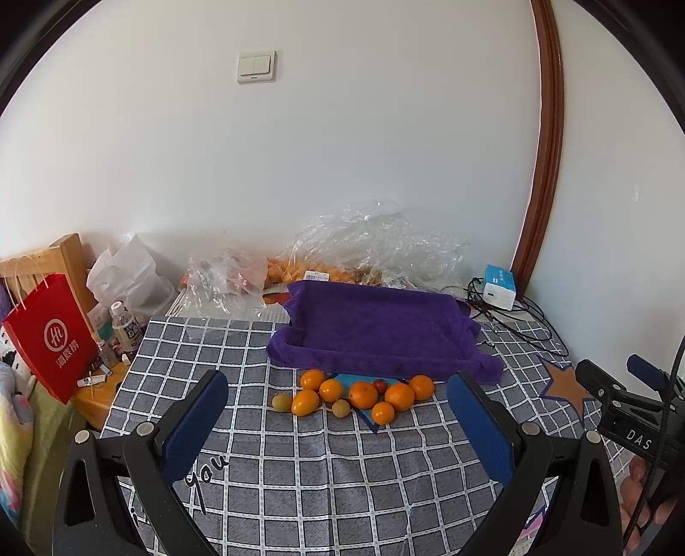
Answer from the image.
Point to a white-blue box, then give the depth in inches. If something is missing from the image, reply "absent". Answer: x=498, y=288, 22.4 inches
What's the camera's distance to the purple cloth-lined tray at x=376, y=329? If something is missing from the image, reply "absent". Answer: 19.0 inches
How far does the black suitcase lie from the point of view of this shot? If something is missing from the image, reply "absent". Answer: absent
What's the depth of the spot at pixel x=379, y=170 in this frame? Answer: 22.2 inches
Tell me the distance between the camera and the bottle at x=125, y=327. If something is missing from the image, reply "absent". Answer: 16.9 inches
